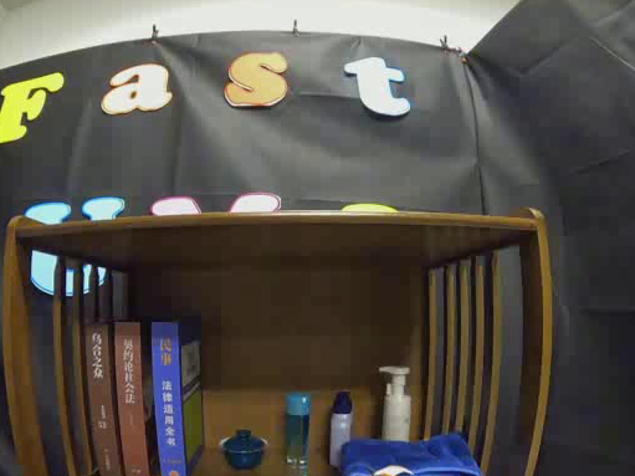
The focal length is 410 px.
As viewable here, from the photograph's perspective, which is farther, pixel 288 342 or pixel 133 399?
pixel 288 342

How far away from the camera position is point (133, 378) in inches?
18.07

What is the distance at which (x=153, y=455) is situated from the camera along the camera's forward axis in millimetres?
445

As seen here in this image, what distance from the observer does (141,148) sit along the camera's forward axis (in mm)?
1026

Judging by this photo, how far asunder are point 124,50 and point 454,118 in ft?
3.56

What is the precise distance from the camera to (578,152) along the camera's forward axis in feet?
3.10

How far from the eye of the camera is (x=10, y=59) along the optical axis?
43.30 inches

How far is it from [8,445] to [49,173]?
909 mm

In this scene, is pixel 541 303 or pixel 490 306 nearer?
pixel 541 303

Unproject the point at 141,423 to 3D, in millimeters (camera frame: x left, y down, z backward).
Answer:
(230, 271, -442)

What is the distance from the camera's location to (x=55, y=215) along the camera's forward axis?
0.94 meters

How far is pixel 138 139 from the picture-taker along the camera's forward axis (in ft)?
3.39

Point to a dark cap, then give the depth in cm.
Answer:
[343, 403], 56.1 cm

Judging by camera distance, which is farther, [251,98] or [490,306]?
[251,98]

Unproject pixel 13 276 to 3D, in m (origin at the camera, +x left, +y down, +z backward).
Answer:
(0.299, 0.029, -0.322)

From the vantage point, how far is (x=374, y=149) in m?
1.11

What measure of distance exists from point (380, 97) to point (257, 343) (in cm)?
91.4

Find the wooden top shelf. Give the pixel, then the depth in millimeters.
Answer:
(275, 221), 368 millimeters

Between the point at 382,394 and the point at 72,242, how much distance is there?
1.850 feet
